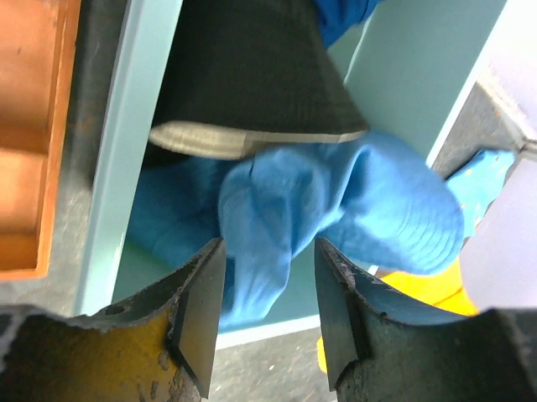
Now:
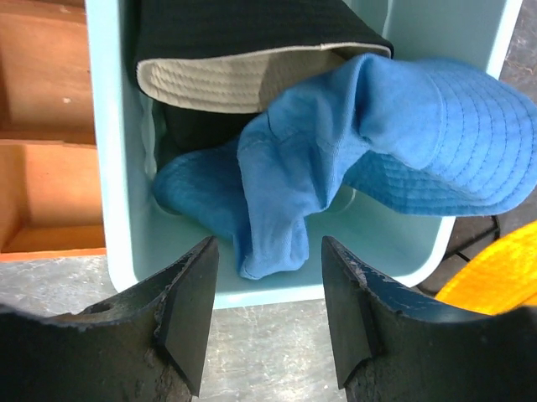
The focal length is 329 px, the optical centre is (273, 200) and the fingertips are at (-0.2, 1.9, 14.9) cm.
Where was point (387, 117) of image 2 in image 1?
[372, 202]
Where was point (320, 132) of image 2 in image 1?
[311, 201]
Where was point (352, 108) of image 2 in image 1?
[345, 188]
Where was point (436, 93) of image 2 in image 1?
[407, 187]
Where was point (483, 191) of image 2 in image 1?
[419, 262]
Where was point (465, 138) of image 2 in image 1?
[419, 226]
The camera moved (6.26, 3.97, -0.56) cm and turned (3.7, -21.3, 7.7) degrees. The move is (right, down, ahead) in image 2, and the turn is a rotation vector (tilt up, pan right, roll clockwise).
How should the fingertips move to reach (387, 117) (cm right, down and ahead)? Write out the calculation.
Same point in image 1: (372, 202)
Lens distortion: small
With the camera's turn undone = (372, 202) rotated by (-3.7, 21.3, -7.7) degrees = (531, 201)
Disparity in x = 531 - 387 = 144 px
Pixels from centre = 531 - 273 = 258 px
Depth = (focal length × move right - pixels from centre × move ahead) / disparity = (329 × 6.26 - 258 × (-0.56)) / 144 = (2059.54 - (-144.48)) / 144 = 2204.02 / 144 = 15.3 cm
Right of the camera = (x - centre x) × depth / focal length = (387 - 273) × 15.3 / 329 = 5.3 cm
Down from the camera = (y - centre y) × depth / focal length = (117 - 200) × 15.3 / 329 = -3.9 cm
From the fingertips = (right, down, depth) - fingertips = (5.3, -3.9, 15.3) - (-0.2, 1.9, 14.9) = (5.5, -5.8, 0.4) cm
Is that point where the fingertips would close? no
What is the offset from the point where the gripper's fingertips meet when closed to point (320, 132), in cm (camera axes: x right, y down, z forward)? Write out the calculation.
Same point in image 1: (311, 201)
Lens distortion: small
With the camera's turn undone = (311, 201) rotated by (-3.7, 21.3, -7.7) degrees = (448, 209)
Disparity in x = 448 - 320 = 128 px
Pixels from centre = 448 - 273 = 175 px
Depth = (focal length × move right - pixels from centre × move ahead) / disparity = (329 × 6.26 - 175 × (-0.56)) / 128 = (2059.54 - (-98)) / 128 = 2157.54 / 128 = 16.9 cm
Right of the camera = (x - centre x) × depth / focal length = (320 - 273) × 16.9 / 329 = 2.4 cm
Down from the camera = (y - centre y) × depth / focal length = (132 - 200) × 16.9 / 329 = -3.5 cm
From the fingertips = (right, down, depth) - fingertips = (2.4, -3.5, 16.9) - (-0.2, 1.9, 14.9) = (2.6, -5.4, 2.0) cm
Is that point where the fingertips would close? no
